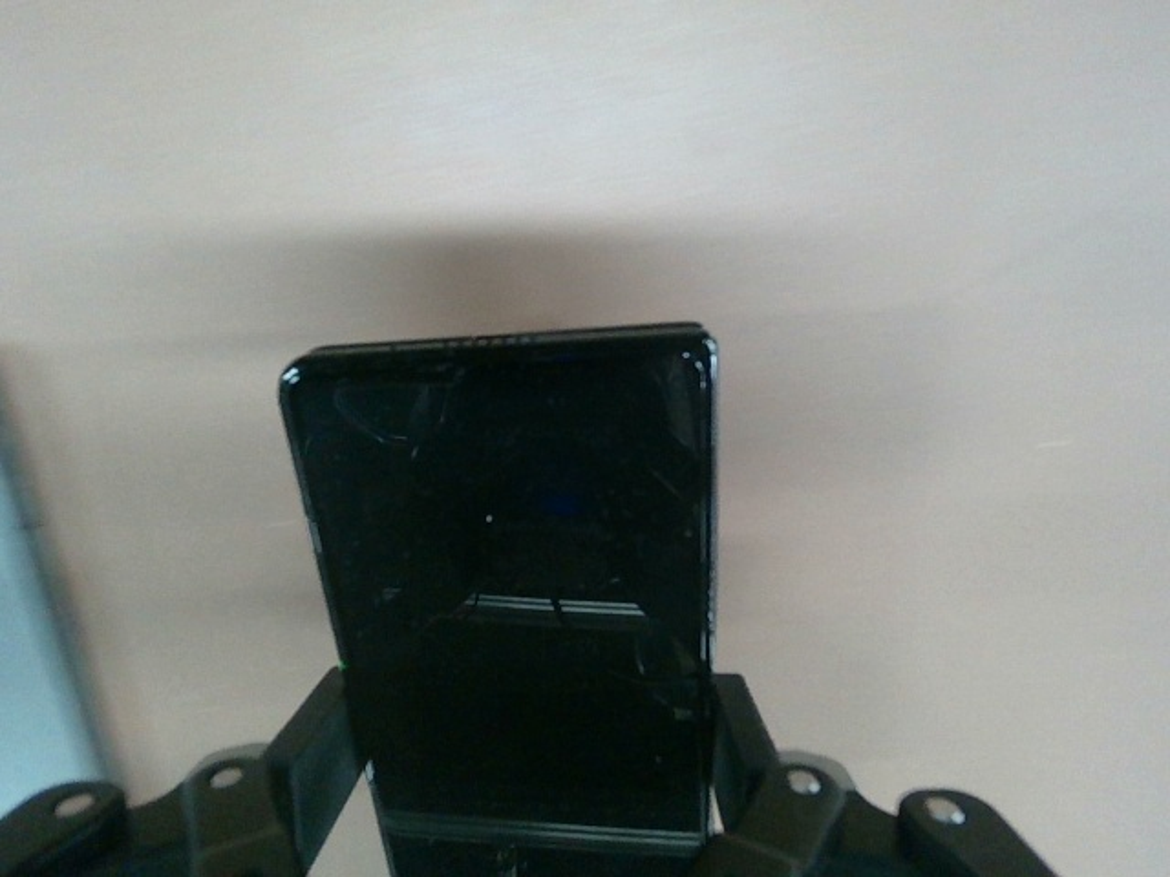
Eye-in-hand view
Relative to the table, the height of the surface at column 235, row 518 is 0.0 centimetres.
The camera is 19.2 centimetres above the table.
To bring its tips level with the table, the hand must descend 5.5 centimetres.
